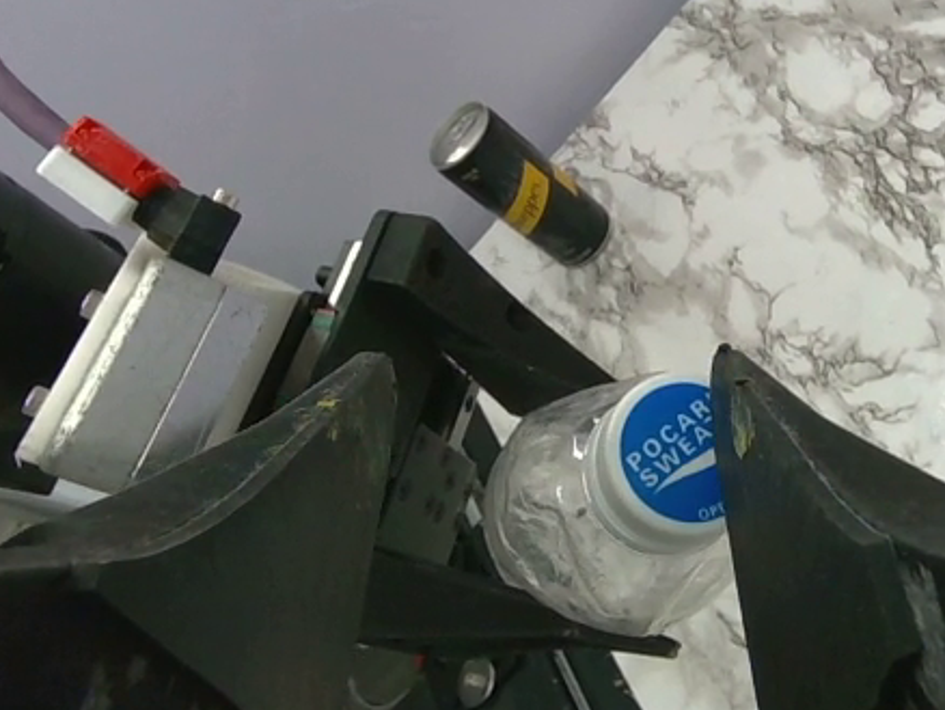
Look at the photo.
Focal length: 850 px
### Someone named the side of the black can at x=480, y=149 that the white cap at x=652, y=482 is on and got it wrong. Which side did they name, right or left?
left

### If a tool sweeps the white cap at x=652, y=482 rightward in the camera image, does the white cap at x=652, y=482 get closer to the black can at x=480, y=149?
no

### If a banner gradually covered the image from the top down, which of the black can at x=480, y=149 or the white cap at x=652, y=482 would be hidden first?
the black can

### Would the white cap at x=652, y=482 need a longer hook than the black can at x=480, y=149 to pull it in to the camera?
no

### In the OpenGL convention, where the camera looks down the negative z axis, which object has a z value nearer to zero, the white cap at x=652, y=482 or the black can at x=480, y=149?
the white cap

